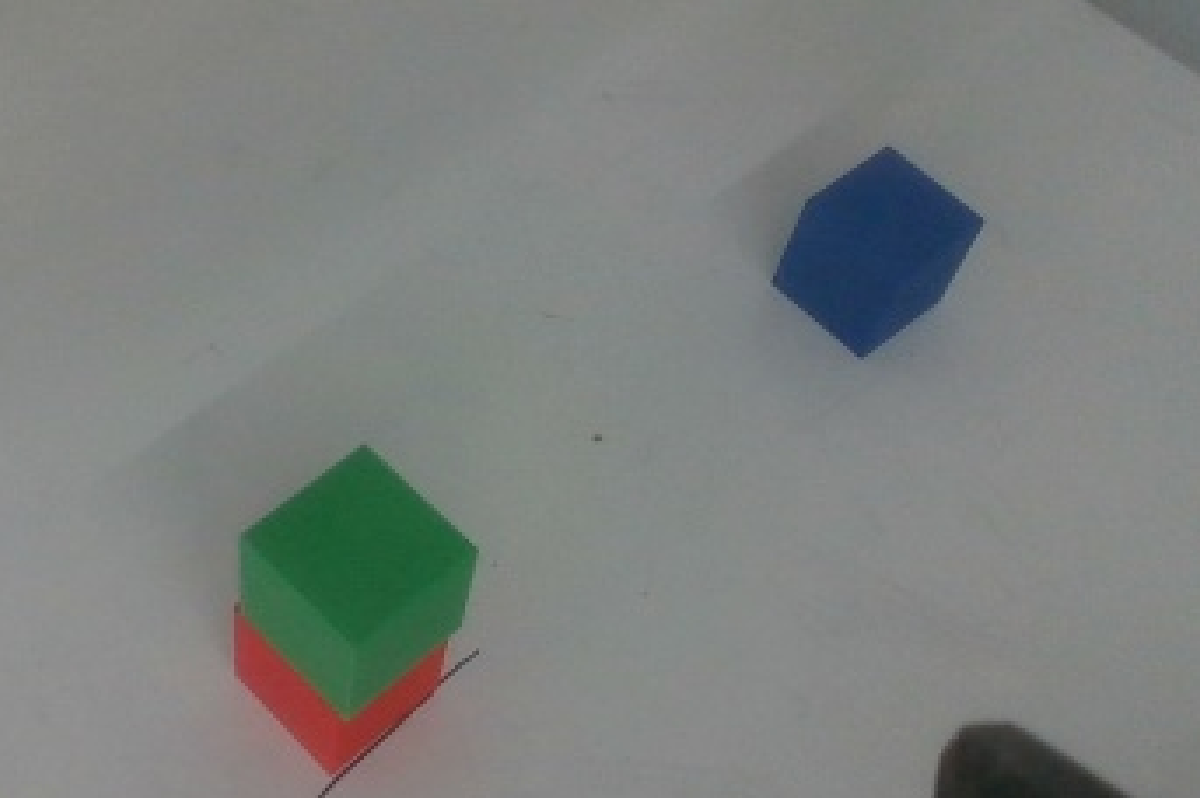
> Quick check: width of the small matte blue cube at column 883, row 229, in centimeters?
6.6 cm
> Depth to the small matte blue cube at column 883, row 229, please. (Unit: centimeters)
60.9 cm
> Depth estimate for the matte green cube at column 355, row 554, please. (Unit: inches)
17.7 in
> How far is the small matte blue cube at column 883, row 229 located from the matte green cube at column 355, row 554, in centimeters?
27.8 cm
